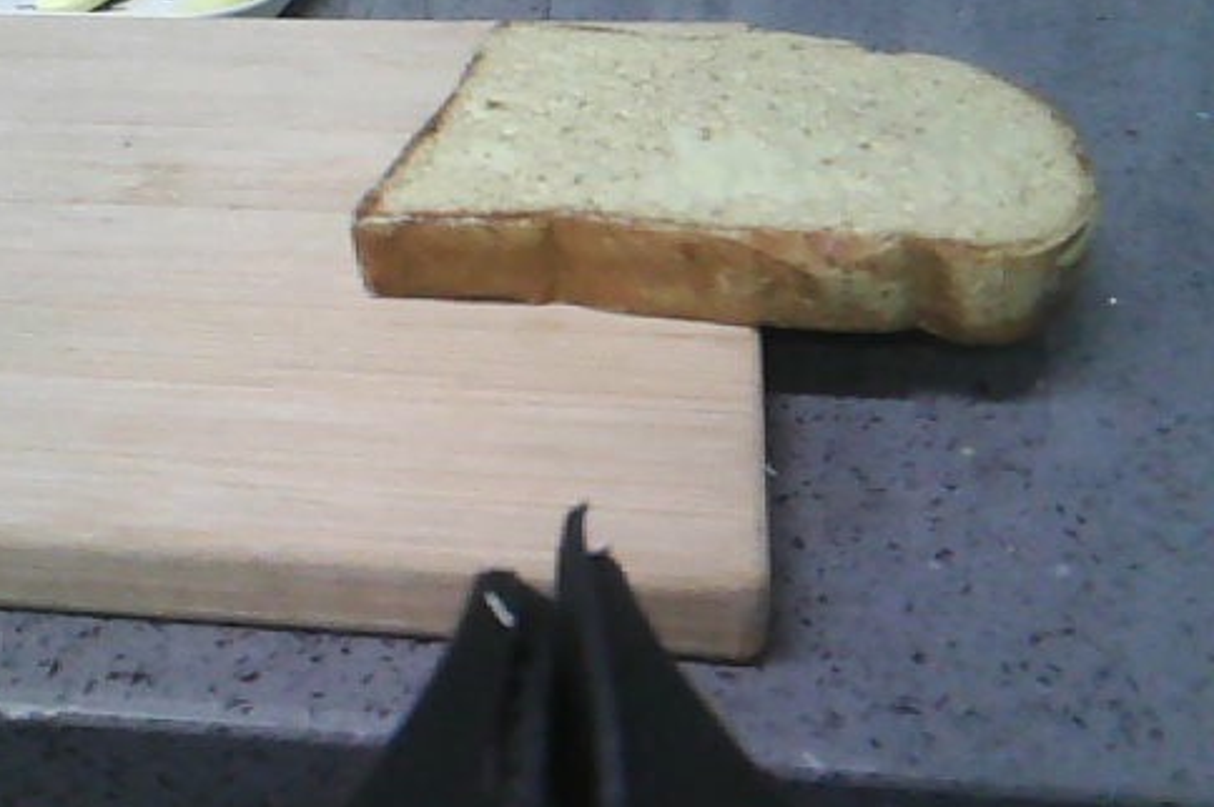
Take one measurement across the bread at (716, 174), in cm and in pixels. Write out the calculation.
True size ~ 13.9 cm
Opposite edges: (408, 150), (1093, 204)
Size in pixels = sqrt((1093 - 408)**2 + (204 - 150)**2) = 687 px
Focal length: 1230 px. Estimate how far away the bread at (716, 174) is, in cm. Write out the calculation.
Depth = focal length * true size / size in pixels = 1230 * 13.9 / 687 = 24.9 cm
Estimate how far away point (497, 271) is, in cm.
24.3
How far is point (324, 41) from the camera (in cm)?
37.7
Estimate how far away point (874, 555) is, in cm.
20.5
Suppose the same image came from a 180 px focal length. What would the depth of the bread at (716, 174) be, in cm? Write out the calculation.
Depth = focal length * true size / size in pixels = 180 * 13.9 / 687 = 3.6 cm
